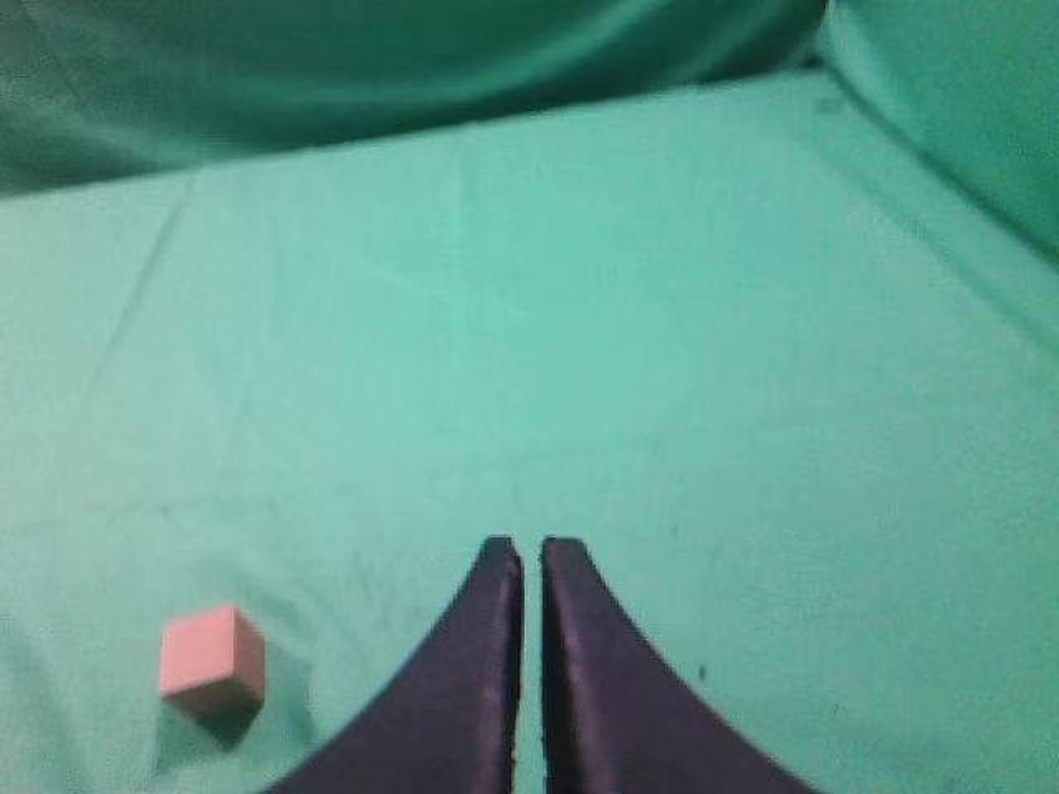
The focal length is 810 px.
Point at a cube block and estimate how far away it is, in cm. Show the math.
Pixel: (212, 657)
Edges: (211, 611), (211, 715)
Apparent span = 715 - 611 = 104 px
Physical span ~ 4.2 cm
Depth = focal length * physical span / apparent span = 810 * 4.2 / 104 = 32.7 cm
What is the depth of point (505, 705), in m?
0.077
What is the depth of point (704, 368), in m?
0.410
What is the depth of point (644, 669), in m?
0.081
